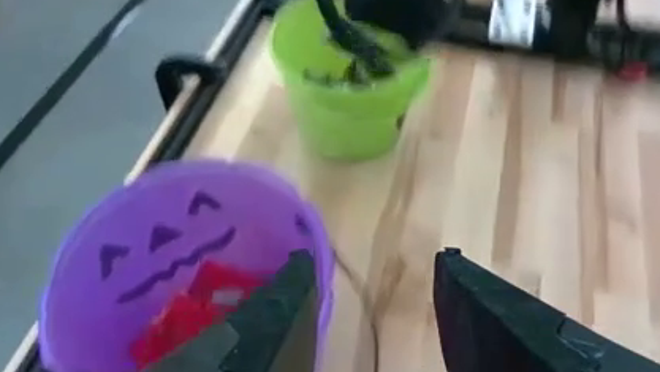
Right now, the purple bucket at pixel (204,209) is 30 centimetres from the gripper tips.
